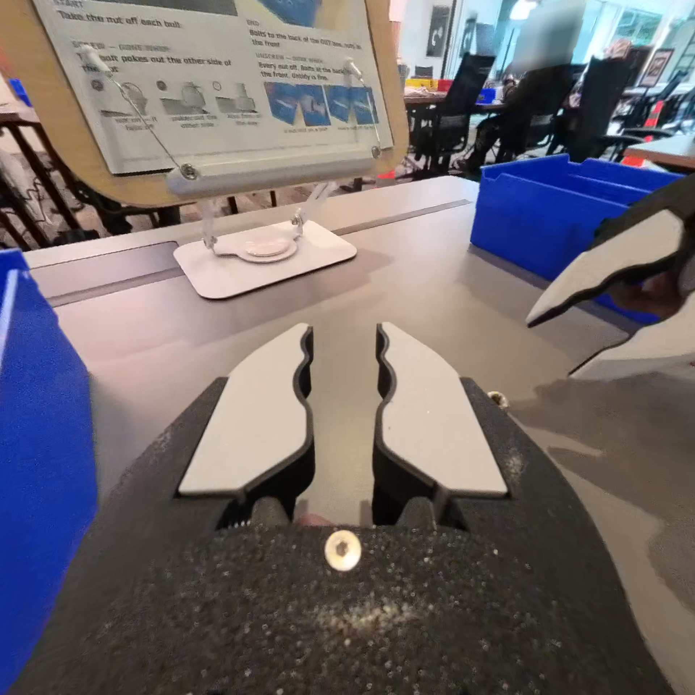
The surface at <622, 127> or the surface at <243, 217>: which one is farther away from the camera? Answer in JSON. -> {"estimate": "surface at <622, 127>"}
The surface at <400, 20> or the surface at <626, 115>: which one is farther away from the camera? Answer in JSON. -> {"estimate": "surface at <400, 20>"}
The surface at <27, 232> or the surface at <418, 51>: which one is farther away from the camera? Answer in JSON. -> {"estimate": "surface at <418, 51>"}
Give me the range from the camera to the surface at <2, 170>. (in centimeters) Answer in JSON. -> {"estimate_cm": 169}
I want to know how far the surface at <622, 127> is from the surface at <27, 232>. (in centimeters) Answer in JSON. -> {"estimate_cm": 651}
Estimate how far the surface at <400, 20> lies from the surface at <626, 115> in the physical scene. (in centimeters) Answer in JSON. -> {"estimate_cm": 343}
